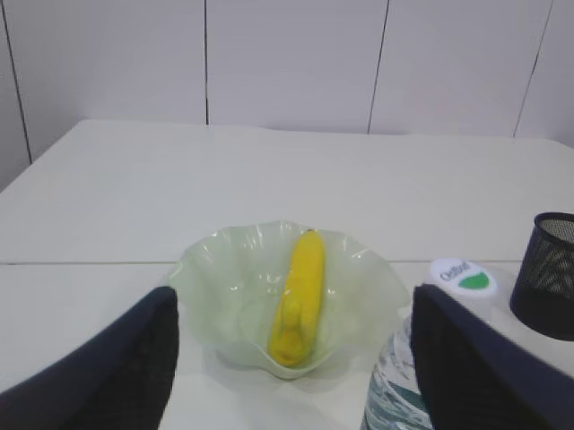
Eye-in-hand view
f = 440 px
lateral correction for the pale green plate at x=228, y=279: Left.
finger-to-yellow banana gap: 20.6 cm.
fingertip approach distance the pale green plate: 30.0 cm.
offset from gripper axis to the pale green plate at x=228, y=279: Left by 6.6 cm and down by 16.6 cm.
